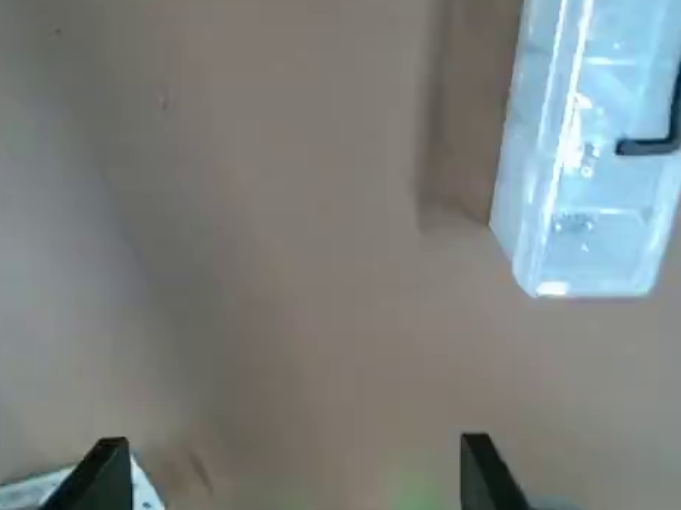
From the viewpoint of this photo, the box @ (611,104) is 16 inches away.
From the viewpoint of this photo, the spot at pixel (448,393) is 25 inches away.
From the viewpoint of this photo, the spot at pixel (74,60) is 18 inches away.
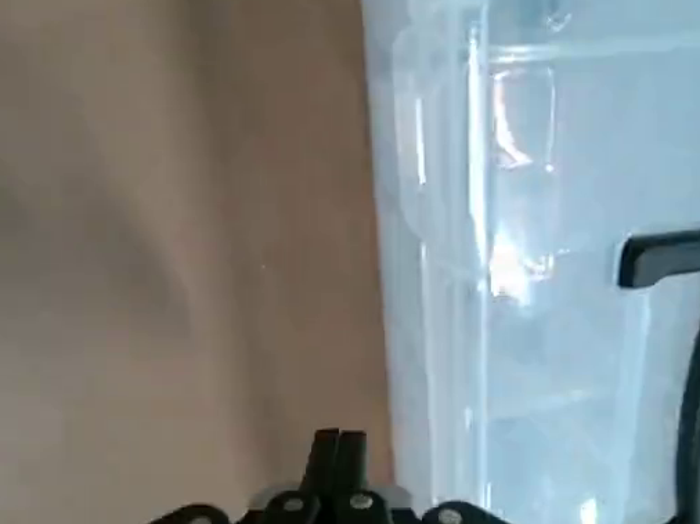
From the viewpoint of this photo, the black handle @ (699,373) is 6 inches away.
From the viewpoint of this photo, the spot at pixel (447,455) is 10 inches away.
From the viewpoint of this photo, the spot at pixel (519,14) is 8 inches away.
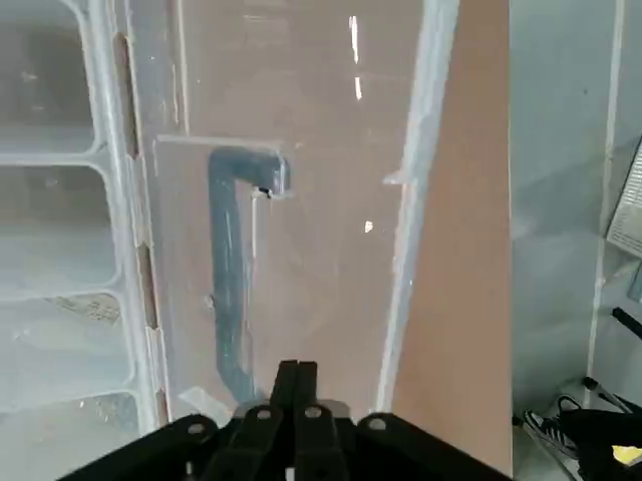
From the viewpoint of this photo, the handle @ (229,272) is 10 inches away.
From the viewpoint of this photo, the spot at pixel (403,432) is 4 inches away.
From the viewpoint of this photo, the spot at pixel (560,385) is 71 inches away.
